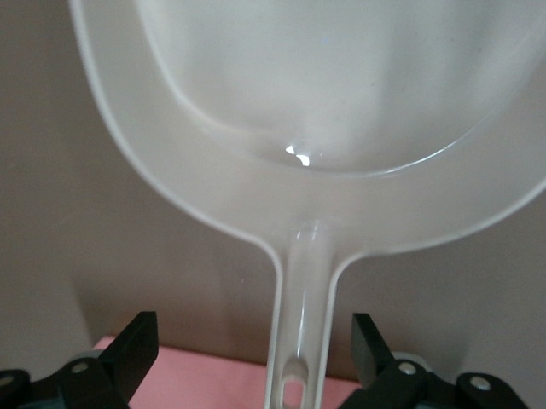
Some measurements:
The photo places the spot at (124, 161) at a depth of 8.7 inches.
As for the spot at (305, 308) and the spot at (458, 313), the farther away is the spot at (458, 313).
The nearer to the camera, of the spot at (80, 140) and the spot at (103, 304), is the spot at (80, 140).
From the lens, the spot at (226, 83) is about 7.4 inches away.
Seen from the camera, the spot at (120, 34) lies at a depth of 6.8 inches.
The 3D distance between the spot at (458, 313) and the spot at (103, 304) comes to 11.5 inches.
